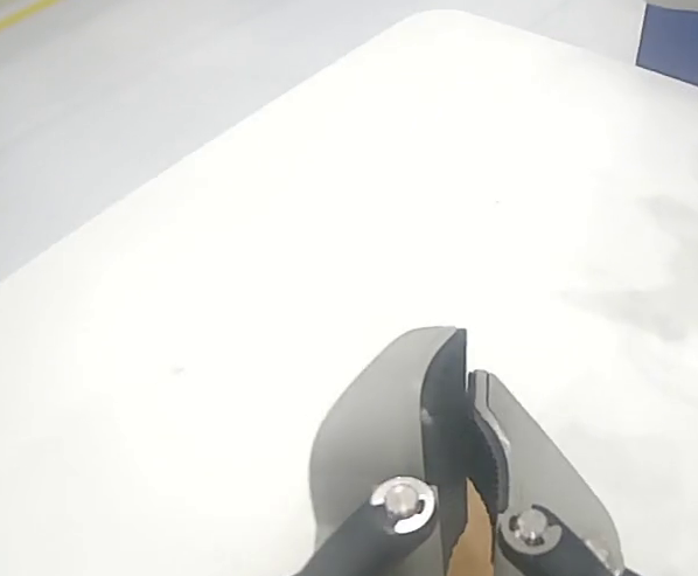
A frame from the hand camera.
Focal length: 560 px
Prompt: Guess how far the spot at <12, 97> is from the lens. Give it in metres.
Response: 2.293 metres

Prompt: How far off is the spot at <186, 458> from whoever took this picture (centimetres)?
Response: 34.7 centimetres

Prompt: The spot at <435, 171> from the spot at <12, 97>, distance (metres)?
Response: 2.267 metres

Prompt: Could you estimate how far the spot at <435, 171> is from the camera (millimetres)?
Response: 472 millimetres

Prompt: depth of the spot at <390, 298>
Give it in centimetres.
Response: 39.4 centimetres

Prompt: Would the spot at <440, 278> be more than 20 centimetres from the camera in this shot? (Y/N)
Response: Y

